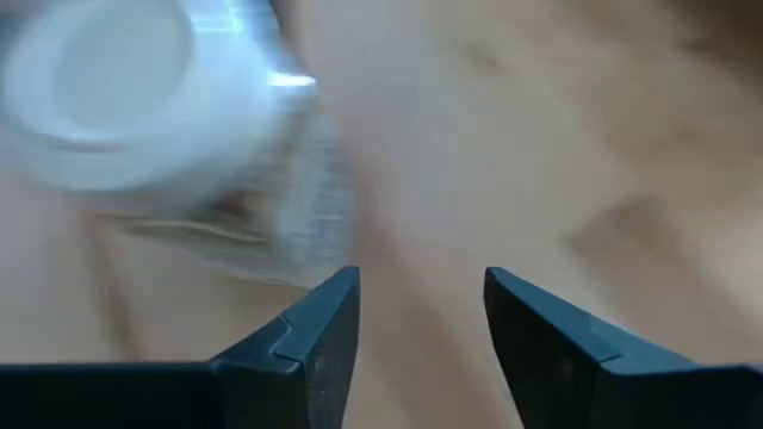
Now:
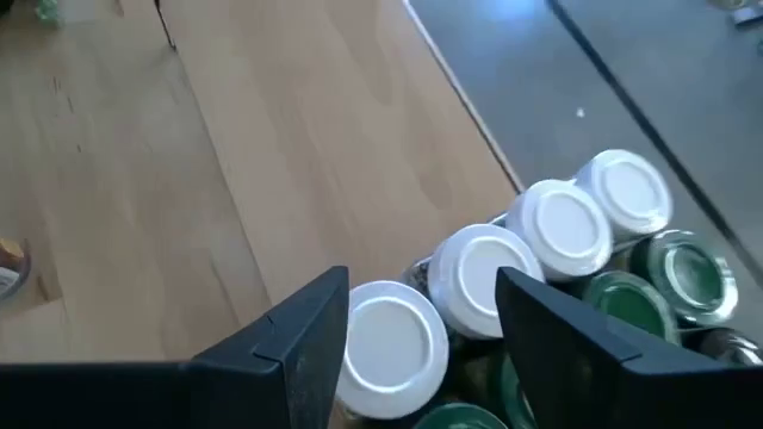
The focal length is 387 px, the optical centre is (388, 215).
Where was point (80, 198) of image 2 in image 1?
out of view
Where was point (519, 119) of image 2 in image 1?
out of view
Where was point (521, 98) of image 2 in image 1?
out of view
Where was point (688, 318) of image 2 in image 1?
out of view
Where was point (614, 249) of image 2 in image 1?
out of view
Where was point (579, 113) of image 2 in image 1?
out of view
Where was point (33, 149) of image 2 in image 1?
out of view
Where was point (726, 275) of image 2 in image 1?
out of view
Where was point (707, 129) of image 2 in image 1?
out of view
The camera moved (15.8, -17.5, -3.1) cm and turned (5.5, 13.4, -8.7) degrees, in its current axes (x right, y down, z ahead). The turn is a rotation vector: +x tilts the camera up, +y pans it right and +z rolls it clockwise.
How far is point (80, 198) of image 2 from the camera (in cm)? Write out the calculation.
Match in image 1: out of view, so can't triangulate
Depth by eye ≈ 26.8 cm
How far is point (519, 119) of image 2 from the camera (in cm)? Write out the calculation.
Match in image 1: out of view, so can't triangulate
Depth by eye ≈ 150.5 cm
